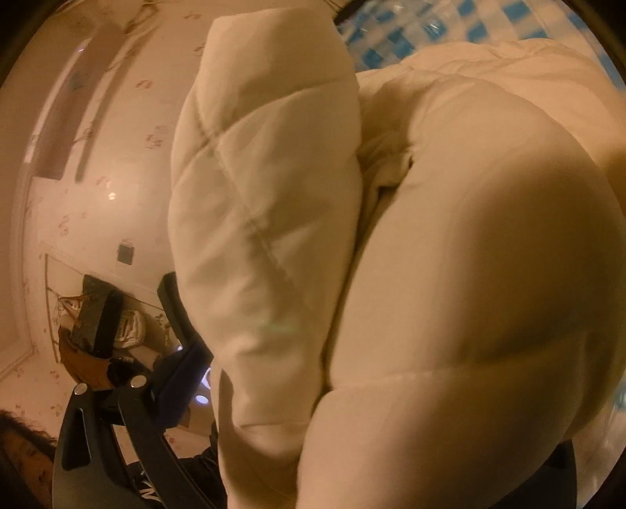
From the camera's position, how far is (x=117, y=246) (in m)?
0.869

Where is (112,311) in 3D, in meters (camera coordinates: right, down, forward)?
(-0.976, 0.239, 0.860)

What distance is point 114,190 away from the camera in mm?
802

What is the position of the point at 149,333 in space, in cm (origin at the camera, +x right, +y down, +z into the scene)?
(-81.8, 35.7, 97.8)

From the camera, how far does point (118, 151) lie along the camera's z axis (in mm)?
762

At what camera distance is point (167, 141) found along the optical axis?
31.89 inches

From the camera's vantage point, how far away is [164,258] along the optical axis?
0.934 m

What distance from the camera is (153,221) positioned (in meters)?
0.884

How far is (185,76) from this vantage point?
73.9 cm

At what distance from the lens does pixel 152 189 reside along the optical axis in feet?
2.781

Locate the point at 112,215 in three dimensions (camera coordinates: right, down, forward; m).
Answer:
(-0.935, -0.217, 0.828)

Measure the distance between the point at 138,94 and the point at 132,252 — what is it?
2.540 feet

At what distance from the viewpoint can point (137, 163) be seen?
2.630ft

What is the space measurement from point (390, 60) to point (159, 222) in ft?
3.375
